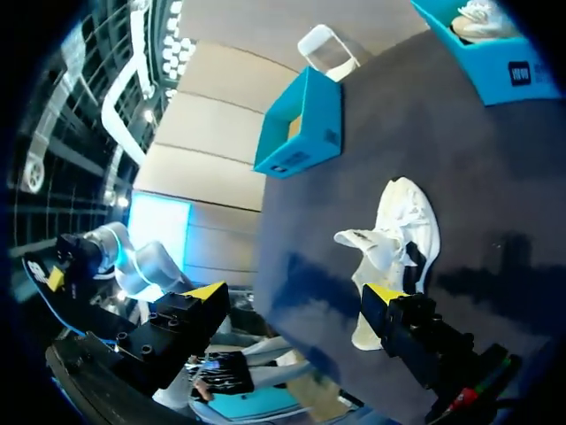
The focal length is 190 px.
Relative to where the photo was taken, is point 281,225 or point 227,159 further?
point 227,159

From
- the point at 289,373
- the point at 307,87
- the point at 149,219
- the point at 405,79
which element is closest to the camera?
the point at 405,79

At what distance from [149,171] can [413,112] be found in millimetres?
2216

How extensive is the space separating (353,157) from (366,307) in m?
0.425

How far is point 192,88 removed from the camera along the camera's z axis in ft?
5.654

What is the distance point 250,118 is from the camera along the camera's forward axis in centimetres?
224.0

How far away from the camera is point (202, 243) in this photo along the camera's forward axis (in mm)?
1803

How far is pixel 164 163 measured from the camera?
5.373ft

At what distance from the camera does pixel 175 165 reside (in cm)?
171.7

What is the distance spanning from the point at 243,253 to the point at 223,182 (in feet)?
2.745

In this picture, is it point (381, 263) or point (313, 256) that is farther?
point (313, 256)

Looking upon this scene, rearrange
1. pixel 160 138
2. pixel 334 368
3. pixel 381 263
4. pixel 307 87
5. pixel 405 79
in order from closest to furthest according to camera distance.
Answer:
pixel 381 263 → pixel 405 79 → pixel 334 368 → pixel 307 87 → pixel 160 138

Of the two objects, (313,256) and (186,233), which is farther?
(186,233)

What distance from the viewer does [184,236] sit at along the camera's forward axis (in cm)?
156.1

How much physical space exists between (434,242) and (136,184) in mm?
2215

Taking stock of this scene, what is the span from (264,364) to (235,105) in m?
2.933

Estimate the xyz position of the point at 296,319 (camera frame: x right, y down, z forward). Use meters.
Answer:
(0.004, 0.340, 0.561)

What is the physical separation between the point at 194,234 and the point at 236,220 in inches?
19.53

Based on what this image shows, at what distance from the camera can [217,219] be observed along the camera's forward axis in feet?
6.117

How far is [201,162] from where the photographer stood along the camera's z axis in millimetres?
1901

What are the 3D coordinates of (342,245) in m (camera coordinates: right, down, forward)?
(0.116, 0.069, 0.445)

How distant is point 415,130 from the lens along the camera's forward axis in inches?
11.70

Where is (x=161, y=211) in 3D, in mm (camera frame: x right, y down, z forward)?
(-1276, -63, 1441)
